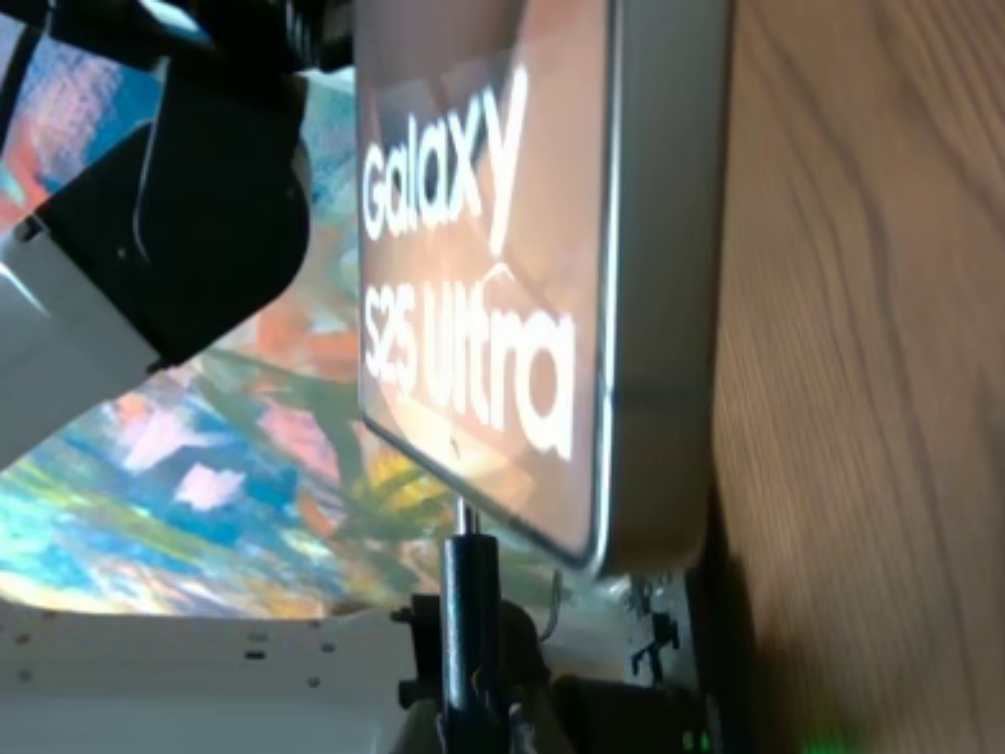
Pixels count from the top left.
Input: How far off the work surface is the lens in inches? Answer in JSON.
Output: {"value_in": 10.4}
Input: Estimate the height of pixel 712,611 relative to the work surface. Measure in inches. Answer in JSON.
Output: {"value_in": 0.6}
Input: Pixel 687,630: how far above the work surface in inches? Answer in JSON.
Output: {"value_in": 1.2}
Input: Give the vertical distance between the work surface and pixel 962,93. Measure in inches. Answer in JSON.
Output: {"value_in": 0.0}
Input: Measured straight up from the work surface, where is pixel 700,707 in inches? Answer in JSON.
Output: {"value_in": 1.1}
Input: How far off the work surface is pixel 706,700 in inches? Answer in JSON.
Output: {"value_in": 1.1}
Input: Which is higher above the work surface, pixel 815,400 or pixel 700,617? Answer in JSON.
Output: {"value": "pixel 700,617"}
